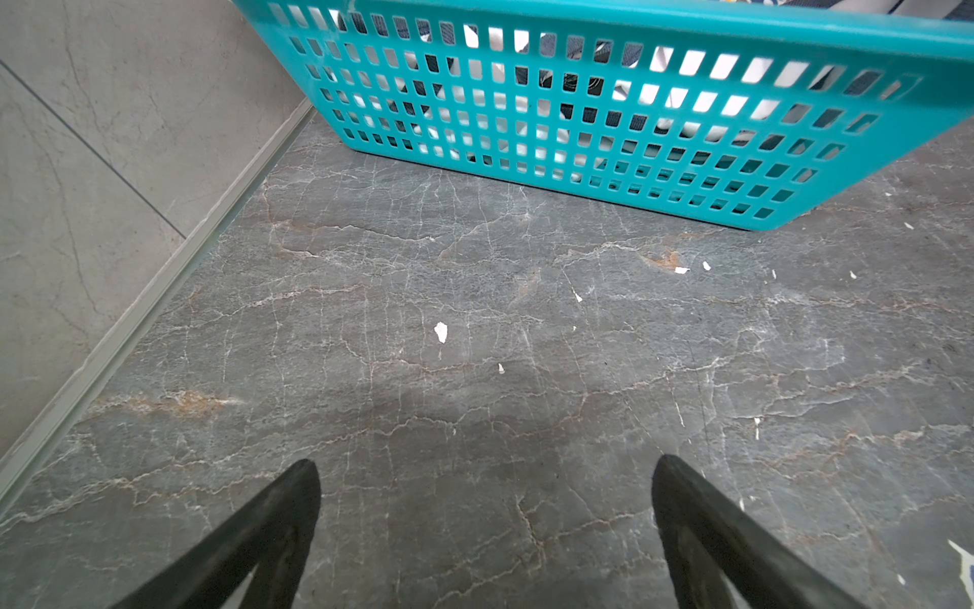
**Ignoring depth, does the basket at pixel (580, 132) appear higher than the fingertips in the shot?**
yes

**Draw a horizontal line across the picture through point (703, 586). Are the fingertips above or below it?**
above

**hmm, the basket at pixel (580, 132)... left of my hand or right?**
right

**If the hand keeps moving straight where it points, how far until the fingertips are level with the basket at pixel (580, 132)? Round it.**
0.12 meters

